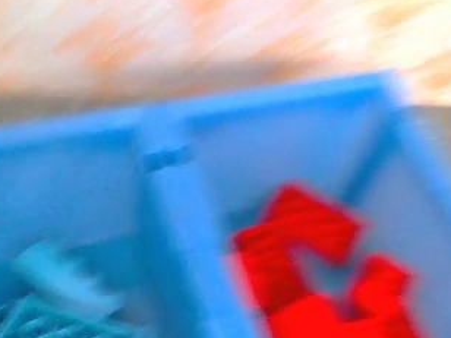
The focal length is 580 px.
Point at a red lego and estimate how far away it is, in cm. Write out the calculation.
Position in the image: (315, 224)
Edge pixels: (271, 203), (353, 244)
Apparent size = √((353 - 271)² + (244 - 203)²) = 92 px
Real size ≈ 6.2 cm
Distance from the camera = focal length × real size / apparent size = 580 × 6.2 / 92 = 39.1 cm
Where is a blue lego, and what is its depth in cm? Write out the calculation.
Position in the image: (44, 265)
Edge pixels: (25, 250), (107, 315)
Apparent size = √((107 - 25)² + (315 - 250)²) = 105 px
Real size ≈ 6.1 cm
Distance from the camera = focal length × real size / apparent size = 580 × 6.1 / 105 = 33.7 cm
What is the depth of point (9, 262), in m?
0.342
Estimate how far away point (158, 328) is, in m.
0.339
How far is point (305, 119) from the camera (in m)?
0.354
